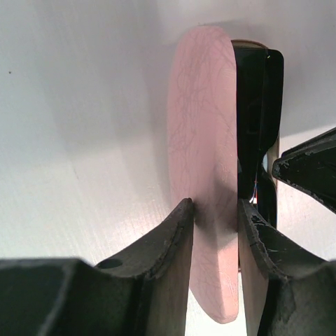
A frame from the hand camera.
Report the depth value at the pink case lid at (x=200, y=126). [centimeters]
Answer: 13.4
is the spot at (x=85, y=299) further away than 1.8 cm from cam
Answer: yes
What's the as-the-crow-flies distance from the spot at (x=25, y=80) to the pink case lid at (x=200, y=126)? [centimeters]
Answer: 11.8
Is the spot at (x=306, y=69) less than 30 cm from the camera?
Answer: yes
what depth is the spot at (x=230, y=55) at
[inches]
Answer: 4.8
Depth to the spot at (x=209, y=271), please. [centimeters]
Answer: 15.0
